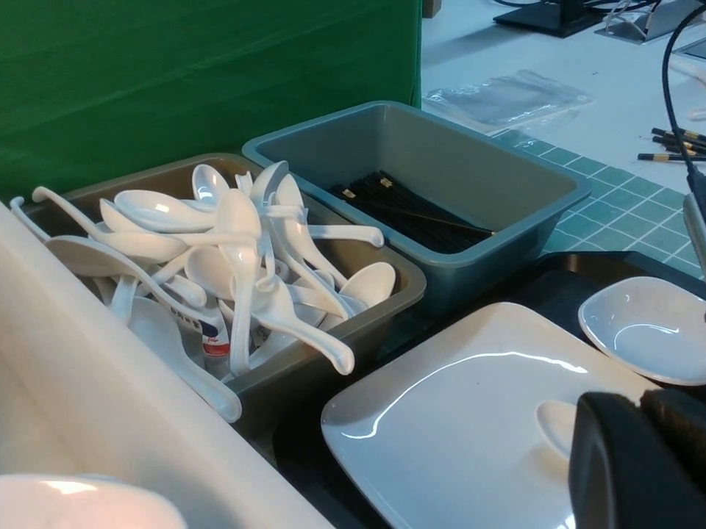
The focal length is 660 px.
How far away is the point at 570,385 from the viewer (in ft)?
1.728

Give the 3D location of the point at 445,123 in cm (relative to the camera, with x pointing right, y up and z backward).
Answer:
(10.6, 16.3, -76.1)

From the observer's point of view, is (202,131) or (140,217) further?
(202,131)

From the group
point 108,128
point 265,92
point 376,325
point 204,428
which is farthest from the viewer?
point 265,92

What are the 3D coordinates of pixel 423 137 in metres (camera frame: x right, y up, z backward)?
(0.082, 0.149, -0.778)

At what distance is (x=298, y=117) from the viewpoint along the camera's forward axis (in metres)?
0.744

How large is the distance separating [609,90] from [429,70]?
311 mm

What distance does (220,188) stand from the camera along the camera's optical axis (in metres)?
0.623

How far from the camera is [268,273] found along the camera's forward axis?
1.651ft

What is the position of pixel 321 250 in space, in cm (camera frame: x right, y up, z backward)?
(-2.7, 1.2, -56.4)

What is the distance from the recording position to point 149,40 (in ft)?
1.933

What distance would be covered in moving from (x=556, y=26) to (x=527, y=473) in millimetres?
1190

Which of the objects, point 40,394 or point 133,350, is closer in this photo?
point 133,350

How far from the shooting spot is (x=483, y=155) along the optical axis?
0.726 m

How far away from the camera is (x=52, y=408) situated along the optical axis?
480 millimetres

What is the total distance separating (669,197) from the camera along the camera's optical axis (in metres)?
0.812

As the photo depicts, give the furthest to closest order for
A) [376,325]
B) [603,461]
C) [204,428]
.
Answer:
1. [376,325]
2. [204,428]
3. [603,461]

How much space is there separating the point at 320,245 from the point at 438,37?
37.30 inches

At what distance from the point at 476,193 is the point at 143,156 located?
13.95 inches

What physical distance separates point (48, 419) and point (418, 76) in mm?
590

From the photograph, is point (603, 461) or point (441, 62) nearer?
point (603, 461)

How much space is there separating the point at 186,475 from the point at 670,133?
0.893 m

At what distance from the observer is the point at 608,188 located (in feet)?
2.722
